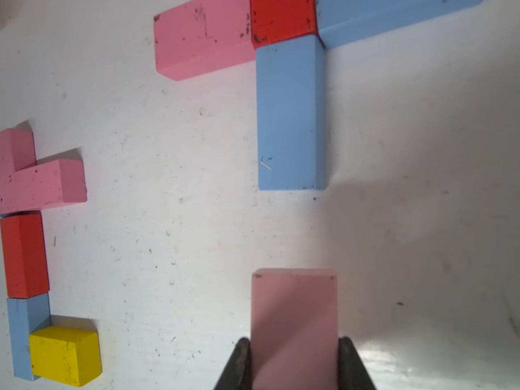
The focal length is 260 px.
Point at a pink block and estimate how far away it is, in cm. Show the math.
Location: (295, 296)
Edge pixels: (251, 353), (337, 353)
Apparent size = 337 − 251 = 86 px
Physical size ≈ 2.7 cm
Depth = focal length × physical size / apparent size = 260 × 2.7 / 86 = 8.2 cm
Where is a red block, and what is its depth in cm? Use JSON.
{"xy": [22, 239], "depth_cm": 20.4}
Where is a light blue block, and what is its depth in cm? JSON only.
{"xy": [290, 62], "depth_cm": 11.2}
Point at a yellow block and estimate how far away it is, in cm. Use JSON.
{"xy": [64, 350], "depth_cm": 18.5}
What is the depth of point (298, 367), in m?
0.083
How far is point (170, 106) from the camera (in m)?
0.158
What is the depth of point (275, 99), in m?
0.115
